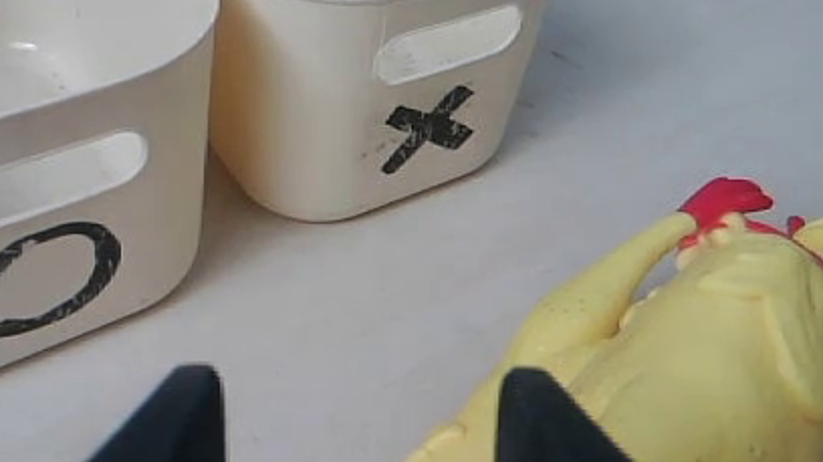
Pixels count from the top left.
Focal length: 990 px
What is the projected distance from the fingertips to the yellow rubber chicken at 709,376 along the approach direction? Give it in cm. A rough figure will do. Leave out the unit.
13

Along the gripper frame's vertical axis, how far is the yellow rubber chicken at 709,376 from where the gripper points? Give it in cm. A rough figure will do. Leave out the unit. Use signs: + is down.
7

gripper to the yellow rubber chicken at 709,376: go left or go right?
right

